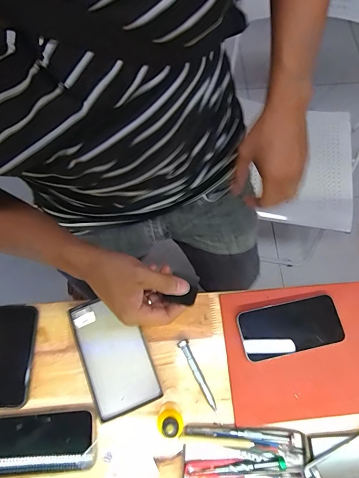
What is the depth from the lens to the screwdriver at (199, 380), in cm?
50.1
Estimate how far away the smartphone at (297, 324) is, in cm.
53.0
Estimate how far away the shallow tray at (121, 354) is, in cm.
51.6
